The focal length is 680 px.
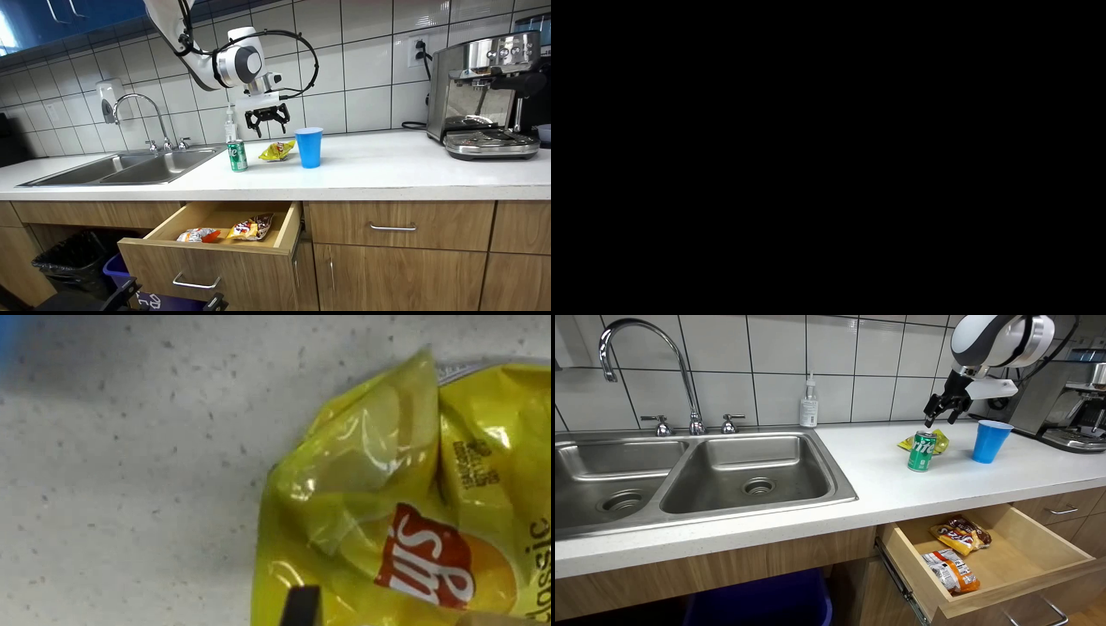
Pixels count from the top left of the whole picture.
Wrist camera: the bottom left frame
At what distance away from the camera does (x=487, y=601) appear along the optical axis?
203 mm

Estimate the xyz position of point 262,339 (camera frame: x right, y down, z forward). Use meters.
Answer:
(-0.004, -0.043, 0.234)

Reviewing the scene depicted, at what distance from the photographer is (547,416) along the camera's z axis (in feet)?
0.689

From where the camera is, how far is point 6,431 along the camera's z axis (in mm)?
275

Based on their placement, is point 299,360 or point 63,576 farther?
point 63,576

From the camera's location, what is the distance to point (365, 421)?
208 millimetres

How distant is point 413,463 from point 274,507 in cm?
4.7

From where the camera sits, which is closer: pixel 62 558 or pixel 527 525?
pixel 527 525

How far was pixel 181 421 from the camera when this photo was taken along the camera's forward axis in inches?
10.17

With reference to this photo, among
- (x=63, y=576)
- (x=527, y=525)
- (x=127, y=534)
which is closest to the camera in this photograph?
(x=527, y=525)

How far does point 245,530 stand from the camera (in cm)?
28.3

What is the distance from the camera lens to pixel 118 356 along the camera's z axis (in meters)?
0.248

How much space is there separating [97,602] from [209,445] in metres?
0.107

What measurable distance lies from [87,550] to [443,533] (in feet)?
0.514

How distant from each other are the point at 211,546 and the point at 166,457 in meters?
0.045

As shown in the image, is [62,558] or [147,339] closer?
[147,339]

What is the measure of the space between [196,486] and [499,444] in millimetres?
118

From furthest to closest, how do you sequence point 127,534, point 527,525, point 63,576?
point 63,576, point 127,534, point 527,525

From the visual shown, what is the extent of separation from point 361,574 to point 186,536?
3.89 inches

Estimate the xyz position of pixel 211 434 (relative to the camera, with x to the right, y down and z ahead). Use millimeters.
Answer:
(-23, -13, 259)

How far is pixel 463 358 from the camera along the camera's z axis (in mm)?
225

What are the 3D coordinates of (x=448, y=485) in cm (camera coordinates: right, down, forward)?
(5.9, 0.5, 22.7)

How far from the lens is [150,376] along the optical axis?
25.0 cm
